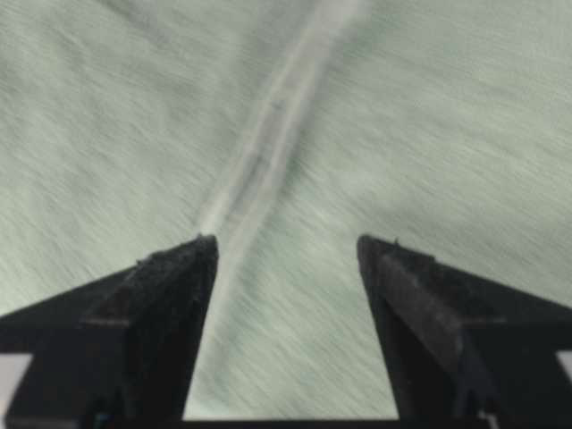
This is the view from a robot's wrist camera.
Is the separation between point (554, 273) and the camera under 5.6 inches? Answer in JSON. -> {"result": false}
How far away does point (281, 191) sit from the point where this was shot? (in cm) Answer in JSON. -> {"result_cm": 25.6}
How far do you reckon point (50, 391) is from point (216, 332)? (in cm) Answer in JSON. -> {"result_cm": 17.7}
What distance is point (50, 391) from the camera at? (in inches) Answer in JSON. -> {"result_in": 3.0}
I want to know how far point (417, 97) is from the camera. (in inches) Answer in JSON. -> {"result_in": 10.0}
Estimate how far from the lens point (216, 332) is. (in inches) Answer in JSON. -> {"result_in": 9.9}
